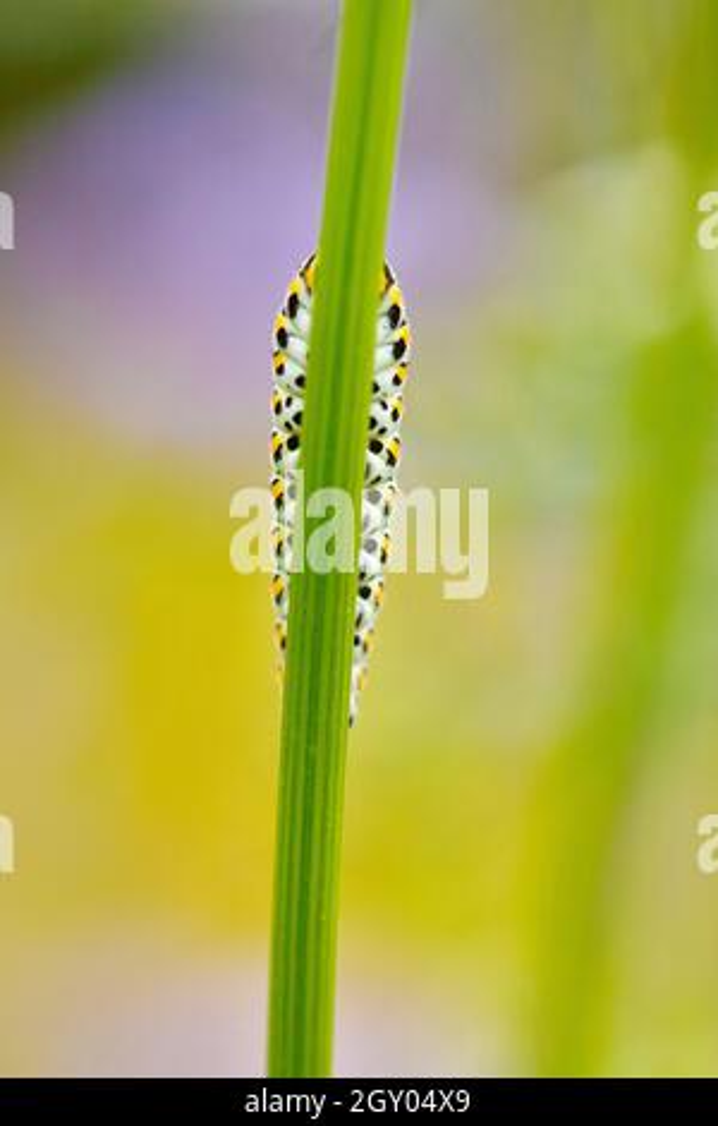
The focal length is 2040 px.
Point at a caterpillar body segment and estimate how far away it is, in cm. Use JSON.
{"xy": [372, 463], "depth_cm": 15.0}
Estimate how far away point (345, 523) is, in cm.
13.8
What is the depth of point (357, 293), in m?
0.14
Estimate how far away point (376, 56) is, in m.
0.14
